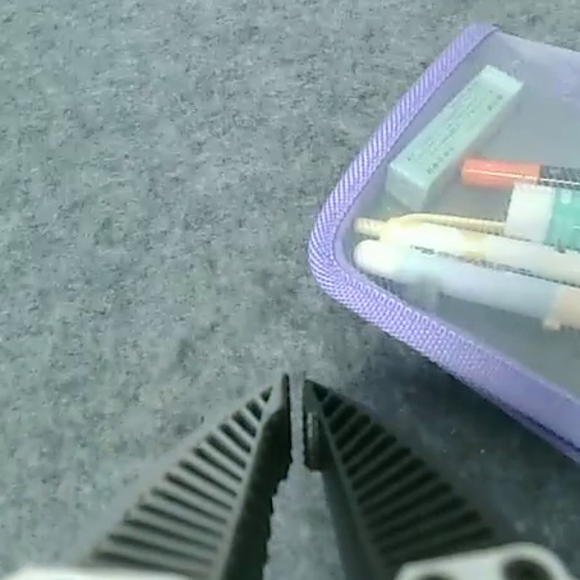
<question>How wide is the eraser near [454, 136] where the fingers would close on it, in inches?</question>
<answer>Approx. 0.7 in.</answer>
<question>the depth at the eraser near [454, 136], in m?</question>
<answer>Approx. 0.216 m.</answer>
